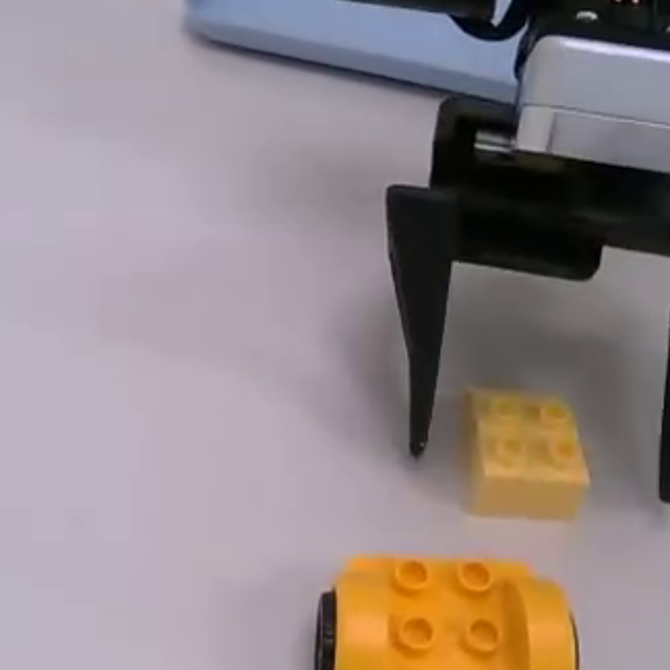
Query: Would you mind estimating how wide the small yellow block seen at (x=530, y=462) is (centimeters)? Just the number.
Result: 3.3
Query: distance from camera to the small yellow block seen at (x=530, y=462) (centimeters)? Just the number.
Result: 24.0
